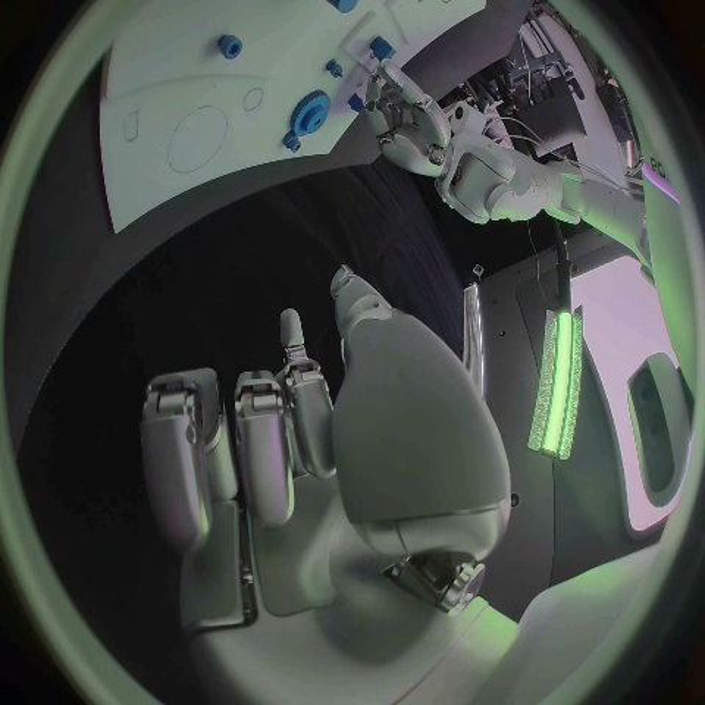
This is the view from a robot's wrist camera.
Tell me the distance from the viewpoint to pixel <501, 385>. Round it. Reply in plain English.
=> I'd estimate 1.5 metres.
Tell me the distance from the viewpoint to pixel <497, 297>. Round it. Reply in plain English.
=> I'd estimate 2.2 metres.
Tell me the distance from the viewpoint to pixel <495, 364>. Round it. Reply in plain English.
=> I'd estimate 1.7 metres.
Tell me the distance from the viewpoint to pixel <464, 268>. Round it. Reply in plain English.
=> I'd estimate 2.7 metres.
Tell me the distance from the viewpoint to pixel <291, 159>. Round it. Reply in plain English.
=> I'd estimate 0.3 metres.
Tell me the distance from the viewpoint to pixel <503, 266>. Round it. Reply in plain English.
=> I'd estimate 2.4 metres.
how far is pixel <464, 268> from pixel <291, 159> in real life
Round it. Reply in plain English.
=> roughly 3.2 metres
Distance of pixel <495, 364> relative to pixel <503, 266>? Round it. Reply in plain English.
=> Roughly 1.6 metres in a straight line.
